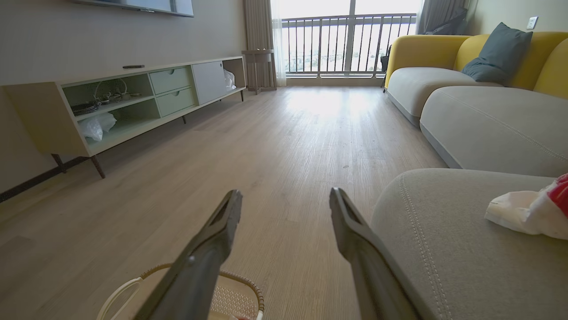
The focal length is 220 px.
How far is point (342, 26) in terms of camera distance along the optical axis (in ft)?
10.223

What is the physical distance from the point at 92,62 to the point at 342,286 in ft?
5.937

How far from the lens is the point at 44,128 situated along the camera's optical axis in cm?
102.7

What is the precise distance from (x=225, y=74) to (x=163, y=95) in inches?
35.57

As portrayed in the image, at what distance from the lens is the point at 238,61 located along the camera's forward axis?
2454 millimetres

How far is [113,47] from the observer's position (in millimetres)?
1436

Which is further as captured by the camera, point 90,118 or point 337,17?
point 337,17

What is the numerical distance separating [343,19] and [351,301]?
3.510m

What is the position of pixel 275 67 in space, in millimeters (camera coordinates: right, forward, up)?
(-114, 3219, 1368)

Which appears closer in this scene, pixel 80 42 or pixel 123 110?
pixel 80 42

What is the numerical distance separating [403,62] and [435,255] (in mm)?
2553

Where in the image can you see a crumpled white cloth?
(519, 214)

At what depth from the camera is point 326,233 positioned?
2.516 feet

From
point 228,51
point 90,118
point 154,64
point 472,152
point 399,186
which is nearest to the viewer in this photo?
point 399,186

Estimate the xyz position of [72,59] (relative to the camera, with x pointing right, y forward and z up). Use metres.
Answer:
(-1.219, 1.218, 0.587)

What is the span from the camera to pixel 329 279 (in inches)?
24.43

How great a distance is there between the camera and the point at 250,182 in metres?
1.067

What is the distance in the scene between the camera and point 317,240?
74.4 centimetres
